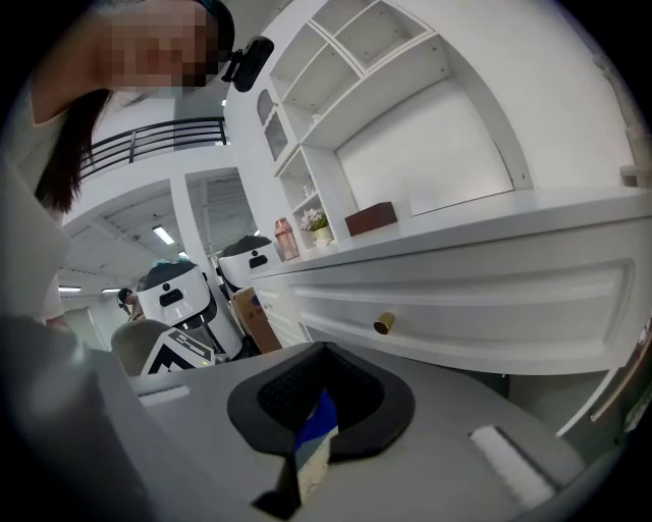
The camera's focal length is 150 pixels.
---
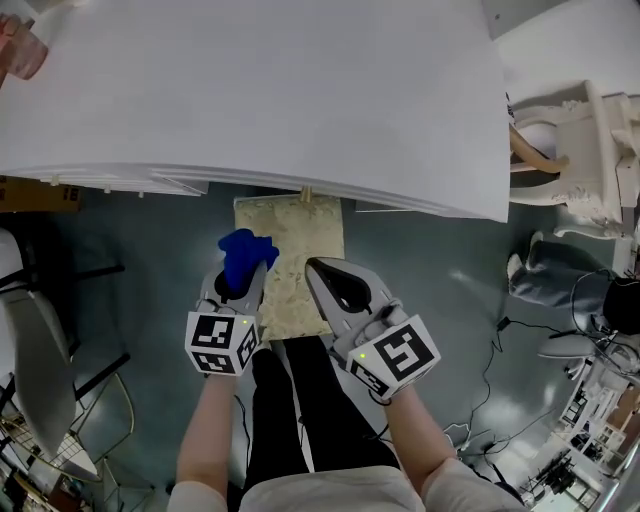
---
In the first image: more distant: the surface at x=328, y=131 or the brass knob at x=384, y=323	surface at x=328, y=131
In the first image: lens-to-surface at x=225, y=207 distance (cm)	305.5
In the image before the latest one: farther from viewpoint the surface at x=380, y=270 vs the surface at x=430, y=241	surface at x=380, y=270
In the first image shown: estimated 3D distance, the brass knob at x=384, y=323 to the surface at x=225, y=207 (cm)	399.7
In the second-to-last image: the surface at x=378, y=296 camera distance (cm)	18.0
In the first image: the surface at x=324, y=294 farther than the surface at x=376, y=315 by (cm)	6.9
